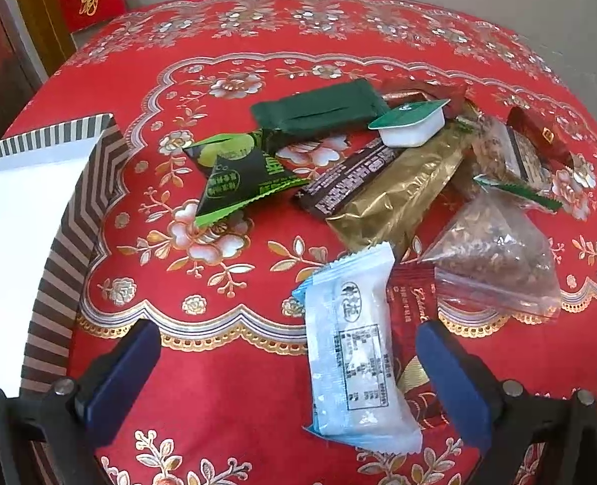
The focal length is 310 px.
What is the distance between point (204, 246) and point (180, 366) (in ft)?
0.21

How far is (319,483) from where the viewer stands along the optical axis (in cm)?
10.6

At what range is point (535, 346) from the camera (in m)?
0.14

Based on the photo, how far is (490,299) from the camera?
0.467 ft

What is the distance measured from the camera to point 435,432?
117 millimetres

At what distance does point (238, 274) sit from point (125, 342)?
77 millimetres

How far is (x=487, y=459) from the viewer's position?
4.5cm

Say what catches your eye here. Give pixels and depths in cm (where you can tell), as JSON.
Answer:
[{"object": "red packet", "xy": [412, 337]}, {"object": "striped tray", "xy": [57, 239], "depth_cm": 11.9}, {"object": "pale blue packet", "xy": [354, 348], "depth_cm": 11.2}]

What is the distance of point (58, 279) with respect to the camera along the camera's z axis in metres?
0.12

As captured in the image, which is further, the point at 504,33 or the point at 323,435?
the point at 504,33

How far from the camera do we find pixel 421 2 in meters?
0.43

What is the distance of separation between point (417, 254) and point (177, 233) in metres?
0.14

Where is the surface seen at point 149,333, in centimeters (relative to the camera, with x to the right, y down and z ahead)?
(-5.2, 3.3, 9.5)

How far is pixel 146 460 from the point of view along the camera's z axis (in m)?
0.10

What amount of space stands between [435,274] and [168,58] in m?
0.33

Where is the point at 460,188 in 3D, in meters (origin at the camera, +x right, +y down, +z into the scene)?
(0.108, -0.035, 0.182)

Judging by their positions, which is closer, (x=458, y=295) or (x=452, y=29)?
(x=458, y=295)
